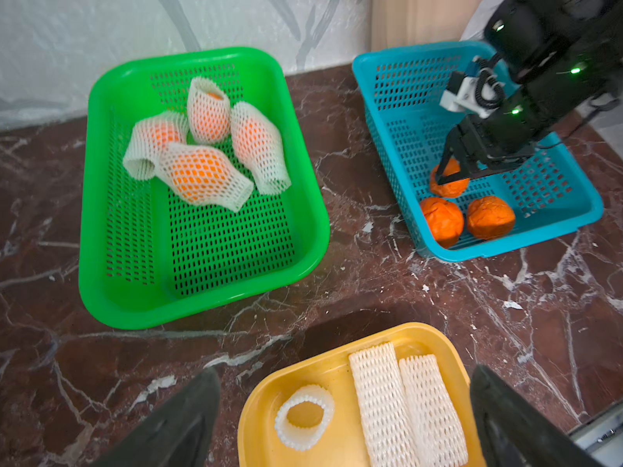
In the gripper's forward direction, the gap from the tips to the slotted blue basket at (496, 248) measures 21cm.
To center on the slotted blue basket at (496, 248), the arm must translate right.
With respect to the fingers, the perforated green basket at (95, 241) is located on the left.
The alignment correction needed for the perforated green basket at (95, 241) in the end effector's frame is 27cm to the left and 5cm down.
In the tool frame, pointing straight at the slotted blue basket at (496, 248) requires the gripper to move down.
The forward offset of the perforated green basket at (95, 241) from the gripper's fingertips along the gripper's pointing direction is 19cm.
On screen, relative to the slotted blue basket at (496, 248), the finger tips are lower.
